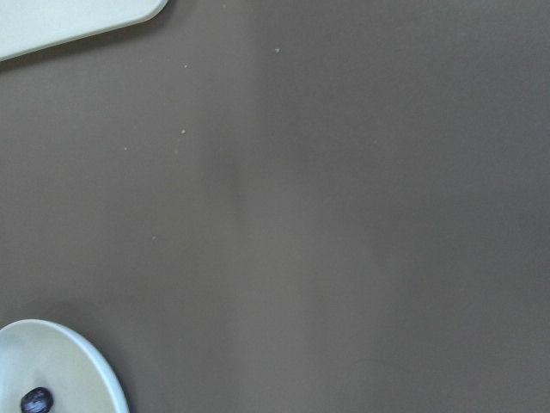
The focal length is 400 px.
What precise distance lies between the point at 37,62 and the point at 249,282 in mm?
292

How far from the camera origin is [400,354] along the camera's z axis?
26.4cm

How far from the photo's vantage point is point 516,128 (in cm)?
23.6

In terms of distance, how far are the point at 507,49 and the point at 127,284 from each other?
33.4 centimetres

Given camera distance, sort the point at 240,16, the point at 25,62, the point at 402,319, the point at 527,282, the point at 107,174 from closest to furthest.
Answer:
the point at 527,282 → the point at 402,319 → the point at 240,16 → the point at 107,174 → the point at 25,62

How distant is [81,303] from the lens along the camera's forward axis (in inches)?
14.55

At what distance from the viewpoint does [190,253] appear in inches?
12.67

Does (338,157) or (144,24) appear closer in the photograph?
(338,157)

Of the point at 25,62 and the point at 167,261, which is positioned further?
the point at 25,62

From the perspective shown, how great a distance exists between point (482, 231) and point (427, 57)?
11.6 centimetres

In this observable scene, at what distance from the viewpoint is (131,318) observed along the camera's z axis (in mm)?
348

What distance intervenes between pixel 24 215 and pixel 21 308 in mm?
95

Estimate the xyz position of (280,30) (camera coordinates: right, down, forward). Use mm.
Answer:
(3, -125, 284)

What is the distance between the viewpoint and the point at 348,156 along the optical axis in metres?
0.271

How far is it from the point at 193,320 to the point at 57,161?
0.199 m

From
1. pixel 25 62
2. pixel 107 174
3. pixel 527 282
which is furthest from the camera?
pixel 25 62

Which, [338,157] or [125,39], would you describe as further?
[125,39]

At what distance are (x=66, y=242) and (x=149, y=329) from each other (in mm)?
118

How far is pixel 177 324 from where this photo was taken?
1.084 ft

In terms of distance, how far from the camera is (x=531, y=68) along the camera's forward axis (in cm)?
23.5

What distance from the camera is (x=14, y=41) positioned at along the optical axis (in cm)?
37.7

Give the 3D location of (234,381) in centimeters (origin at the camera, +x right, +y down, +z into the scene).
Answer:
(-3.3, 13.9, 31.3)

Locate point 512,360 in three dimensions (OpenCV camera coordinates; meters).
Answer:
(0.144, 0.095, 0.241)
